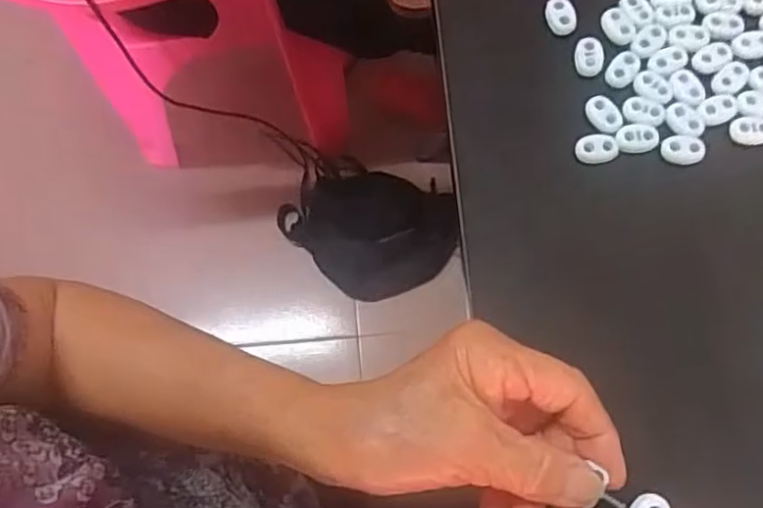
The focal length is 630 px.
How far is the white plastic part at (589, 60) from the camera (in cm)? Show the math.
Endpoints: (589, 36), (589, 78)
Actual size ≈ 2.3 cm
Size in pixels = 78 - 36 = 42 px
Depth = focal length · actual size / size in pixels = 630 · 2.3 / 42 = 34.5 cm
